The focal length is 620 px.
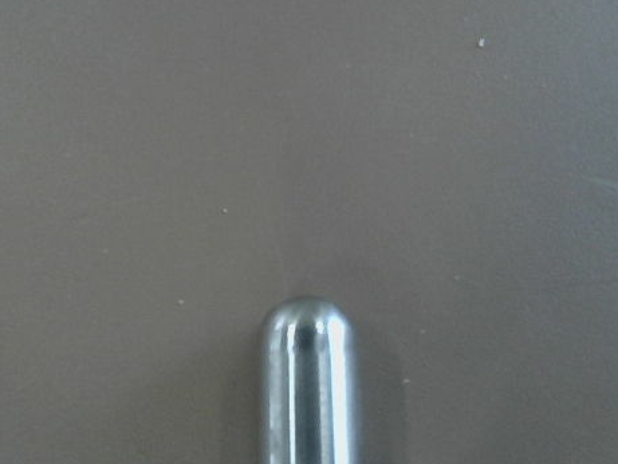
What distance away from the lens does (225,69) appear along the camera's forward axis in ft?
0.560

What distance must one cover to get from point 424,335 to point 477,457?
0.109 feet

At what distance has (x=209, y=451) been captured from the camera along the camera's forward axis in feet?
0.519

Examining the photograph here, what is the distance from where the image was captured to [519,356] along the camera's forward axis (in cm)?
16.3

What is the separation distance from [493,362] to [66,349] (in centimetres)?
11.1

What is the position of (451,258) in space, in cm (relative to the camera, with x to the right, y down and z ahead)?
(3.8, 0.7, 16.5)

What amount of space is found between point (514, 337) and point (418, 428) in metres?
0.034

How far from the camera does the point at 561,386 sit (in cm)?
16.2

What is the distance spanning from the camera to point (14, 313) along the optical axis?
0.162m

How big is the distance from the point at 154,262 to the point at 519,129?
10.4 centimetres

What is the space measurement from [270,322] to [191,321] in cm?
2.1

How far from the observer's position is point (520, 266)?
166 mm

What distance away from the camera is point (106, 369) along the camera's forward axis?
6.31 inches

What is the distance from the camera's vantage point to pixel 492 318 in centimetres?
16.4

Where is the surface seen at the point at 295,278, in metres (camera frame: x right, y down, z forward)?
(-0.004, 0.012, 0.164)

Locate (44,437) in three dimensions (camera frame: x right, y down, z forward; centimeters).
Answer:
(-6.7, 5.2, 15.8)

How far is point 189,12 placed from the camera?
0.173 metres
